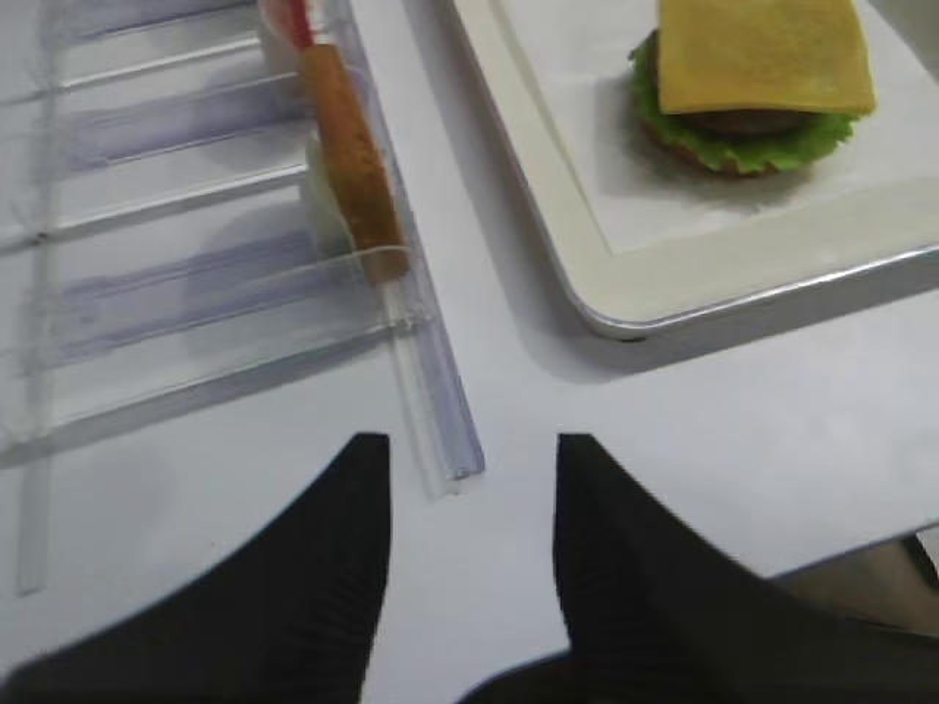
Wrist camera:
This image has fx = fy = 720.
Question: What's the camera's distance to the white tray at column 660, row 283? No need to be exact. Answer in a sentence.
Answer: The scene depth at the white tray at column 660, row 283 is 33 cm.

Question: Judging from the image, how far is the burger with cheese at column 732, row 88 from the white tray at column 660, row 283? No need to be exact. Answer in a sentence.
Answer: The distance separating the burger with cheese at column 732, row 88 and the white tray at column 660, row 283 is roughly 9 cm.

